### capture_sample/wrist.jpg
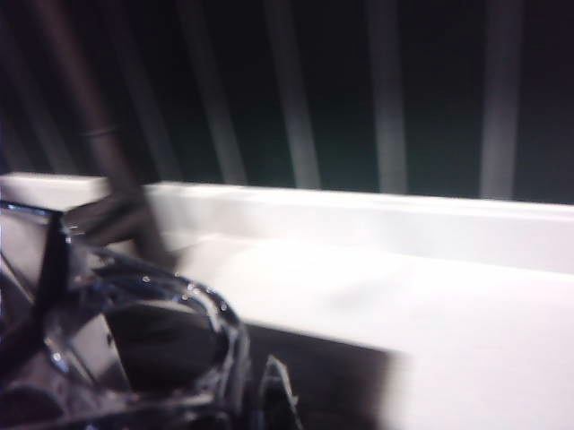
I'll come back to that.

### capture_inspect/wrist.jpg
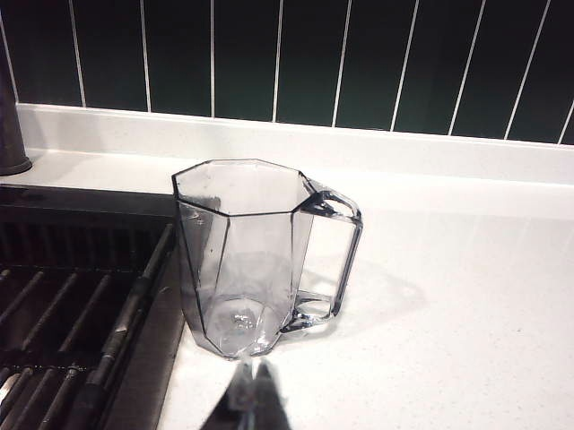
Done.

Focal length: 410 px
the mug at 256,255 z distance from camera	21 centimeters
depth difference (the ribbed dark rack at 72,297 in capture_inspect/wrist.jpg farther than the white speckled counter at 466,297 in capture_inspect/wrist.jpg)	6 centimeters
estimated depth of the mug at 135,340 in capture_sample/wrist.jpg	31 centimeters
